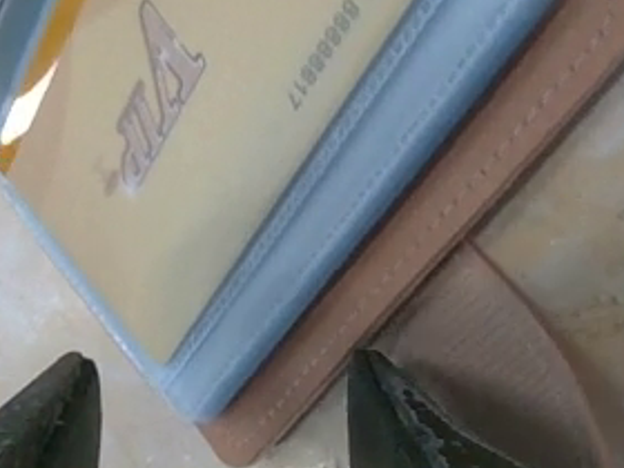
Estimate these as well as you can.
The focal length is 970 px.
- Next, the distance between point (83,431) and point (186,420). (Unit: centimeters) Roughly is fine. Answer in JSON.
- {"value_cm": 5}
- How far would I have to move to get from point (357,108) to point (375,375) in a straight line? (Unit: centimeters) Roughly is fine. Answer in JSON.
- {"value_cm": 4}
- Please tell me the depth of point (375,375) as seen from the camera. (Unit: centimeters) Roughly is fine. Answer in JSON.
- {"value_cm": 13}
- Let me check the distance from point (362,330) to point (290,248). (Unit: centimeters) Roughly is fine. Answer in JSON.
- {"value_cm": 2}
